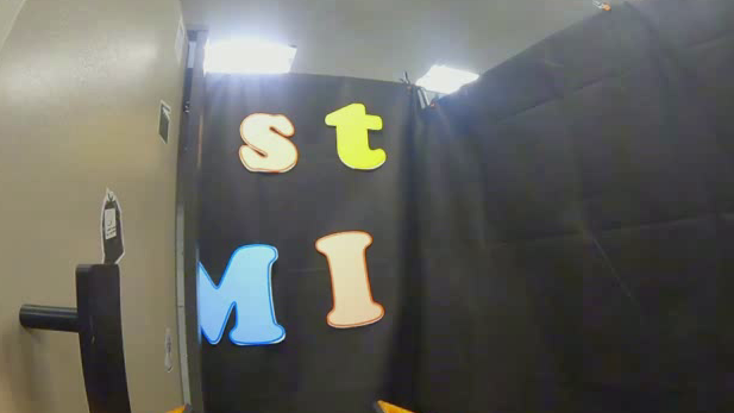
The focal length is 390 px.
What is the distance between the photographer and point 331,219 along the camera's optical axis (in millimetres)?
1031

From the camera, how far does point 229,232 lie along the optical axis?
0.920 m

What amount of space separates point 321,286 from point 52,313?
889 millimetres

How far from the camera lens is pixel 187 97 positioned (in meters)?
0.414

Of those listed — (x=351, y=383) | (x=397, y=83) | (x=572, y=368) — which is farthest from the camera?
(x=397, y=83)

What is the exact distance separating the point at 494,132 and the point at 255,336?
2.778 ft

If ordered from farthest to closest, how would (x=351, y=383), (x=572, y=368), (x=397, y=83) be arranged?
(x=397, y=83), (x=351, y=383), (x=572, y=368)

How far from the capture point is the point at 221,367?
801 millimetres

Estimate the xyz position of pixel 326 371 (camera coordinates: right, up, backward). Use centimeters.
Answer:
(-8.7, -47.5, -88.4)

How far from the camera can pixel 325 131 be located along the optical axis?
3.719 ft

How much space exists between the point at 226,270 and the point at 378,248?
16.28 inches

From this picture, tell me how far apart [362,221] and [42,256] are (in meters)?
0.956

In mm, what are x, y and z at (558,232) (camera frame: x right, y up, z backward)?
(418, -52, -748)

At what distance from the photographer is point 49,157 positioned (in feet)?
0.379

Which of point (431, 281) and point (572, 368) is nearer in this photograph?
point (572, 368)

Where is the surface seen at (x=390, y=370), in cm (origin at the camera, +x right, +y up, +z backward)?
(8.2, -48.7, -93.0)

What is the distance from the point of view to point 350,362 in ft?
2.985

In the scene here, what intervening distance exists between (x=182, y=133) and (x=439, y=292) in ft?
2.556

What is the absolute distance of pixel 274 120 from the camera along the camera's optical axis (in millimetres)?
1092

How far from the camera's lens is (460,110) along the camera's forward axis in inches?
42.21

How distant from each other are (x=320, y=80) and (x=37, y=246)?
47.81 inches

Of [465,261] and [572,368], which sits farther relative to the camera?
[465,261]
